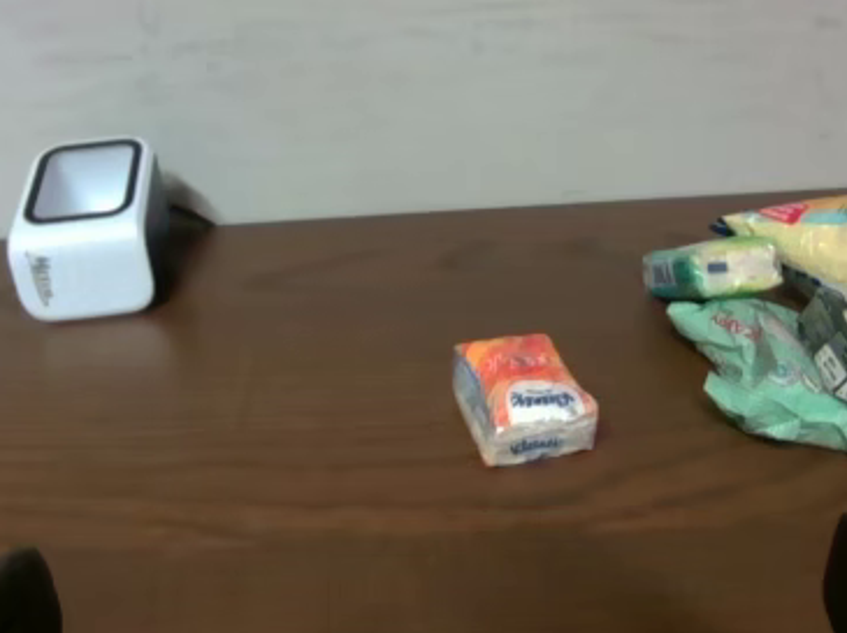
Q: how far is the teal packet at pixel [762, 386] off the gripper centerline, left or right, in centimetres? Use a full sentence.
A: Seen from the wrist camera, the teal packet at pixel [762, 386] is offset from the fingertips by 16.1 centimetres to the right.
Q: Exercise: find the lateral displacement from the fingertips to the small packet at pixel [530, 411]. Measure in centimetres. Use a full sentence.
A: The off-center distance of the small packet at pixel [530, 411] from the gripper centerline is 4.8 centimetres to the right.
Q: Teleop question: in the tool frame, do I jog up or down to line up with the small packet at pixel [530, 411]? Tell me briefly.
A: It's down in the gripper's frame.
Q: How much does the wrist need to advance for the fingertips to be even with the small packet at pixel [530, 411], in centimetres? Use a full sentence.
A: The fingertips would draw even with the small packet at pixel [530, 411] after a forward move of 23.0 centimetres.
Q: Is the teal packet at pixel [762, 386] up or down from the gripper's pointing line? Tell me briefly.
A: Move the gripper down.
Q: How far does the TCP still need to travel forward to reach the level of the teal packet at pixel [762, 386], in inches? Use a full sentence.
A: Moving straight along its axis, the tool tip reaches the level of the teal packet at pixel [762, 386] after 9.7 inches.
